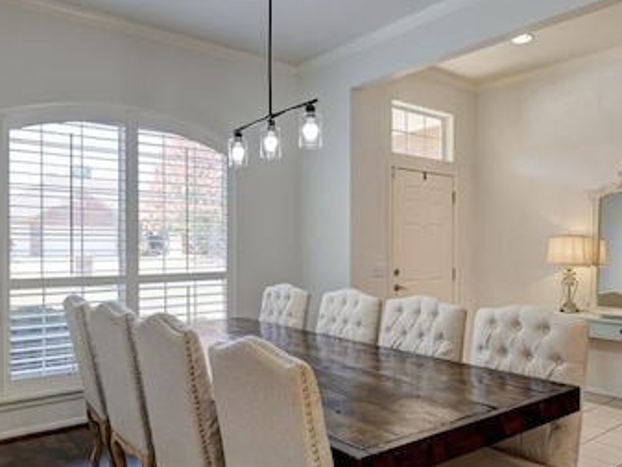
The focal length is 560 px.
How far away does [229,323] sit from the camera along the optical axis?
3849 mm

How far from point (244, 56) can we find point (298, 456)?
4.15 meters

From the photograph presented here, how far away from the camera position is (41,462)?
3429mm

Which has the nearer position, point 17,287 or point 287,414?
point 287,414

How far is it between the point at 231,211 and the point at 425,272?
1.95 meters

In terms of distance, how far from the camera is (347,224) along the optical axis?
4.72m

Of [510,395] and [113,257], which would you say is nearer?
[510,395]

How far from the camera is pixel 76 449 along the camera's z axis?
3629 millimetres

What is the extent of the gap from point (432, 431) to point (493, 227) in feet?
14.4

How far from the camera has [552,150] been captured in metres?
5.18

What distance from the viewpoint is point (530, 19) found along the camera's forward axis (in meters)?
3.35

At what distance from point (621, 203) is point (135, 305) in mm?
4038

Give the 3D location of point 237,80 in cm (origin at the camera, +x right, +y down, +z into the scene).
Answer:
(-63, -132, 492)

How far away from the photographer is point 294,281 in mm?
5187

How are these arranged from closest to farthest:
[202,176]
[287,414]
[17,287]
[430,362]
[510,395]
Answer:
[287,414] → [510,395] → [430,362] → [17,287] → [202,176]

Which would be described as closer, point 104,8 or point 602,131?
point 104,8

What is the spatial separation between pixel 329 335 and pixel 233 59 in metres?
2.72

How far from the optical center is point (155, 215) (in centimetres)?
442

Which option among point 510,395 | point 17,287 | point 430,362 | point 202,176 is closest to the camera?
point 510,395

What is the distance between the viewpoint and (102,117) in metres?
4.17

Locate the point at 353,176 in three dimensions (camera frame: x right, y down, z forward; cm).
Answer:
(37, -48, 476)

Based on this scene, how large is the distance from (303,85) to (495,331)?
3.51 meters

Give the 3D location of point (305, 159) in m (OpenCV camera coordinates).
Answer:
(-0.04, -0.68, 5.20)
